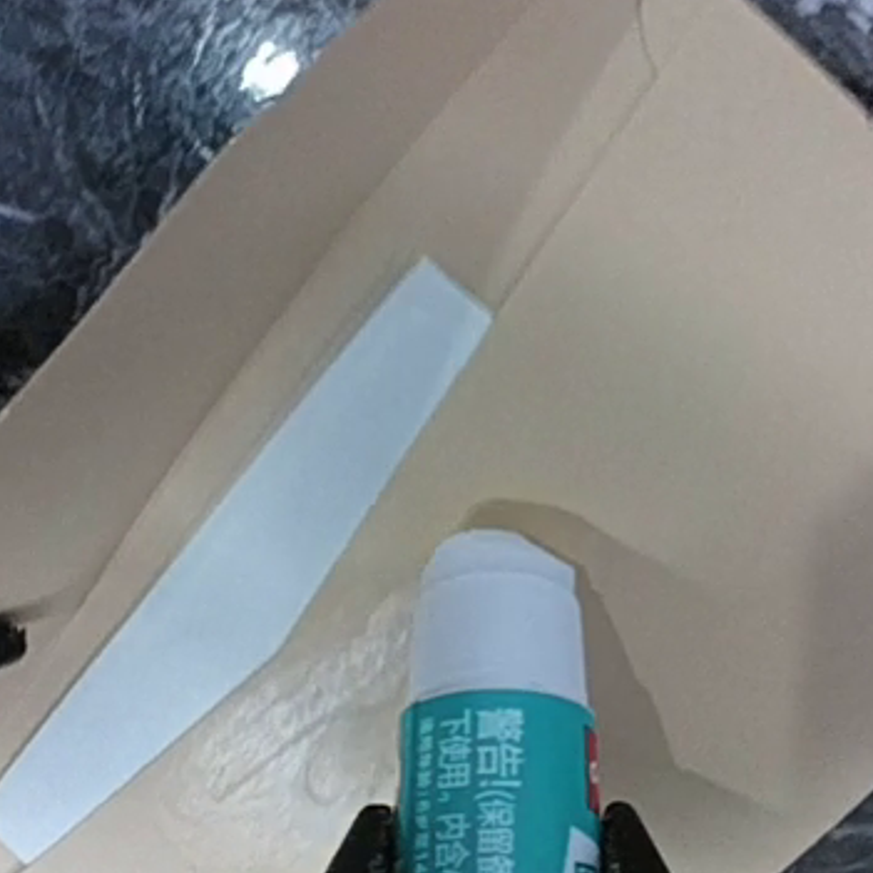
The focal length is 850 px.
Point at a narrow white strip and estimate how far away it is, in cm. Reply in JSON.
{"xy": [225, 605], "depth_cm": 11.7}
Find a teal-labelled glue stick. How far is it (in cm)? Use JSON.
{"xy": [501, 826], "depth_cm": 7.7}
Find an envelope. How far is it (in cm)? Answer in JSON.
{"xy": [767, 391], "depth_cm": 10.8}
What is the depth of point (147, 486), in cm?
11.4
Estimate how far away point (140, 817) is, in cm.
12.2
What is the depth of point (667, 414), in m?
0.11
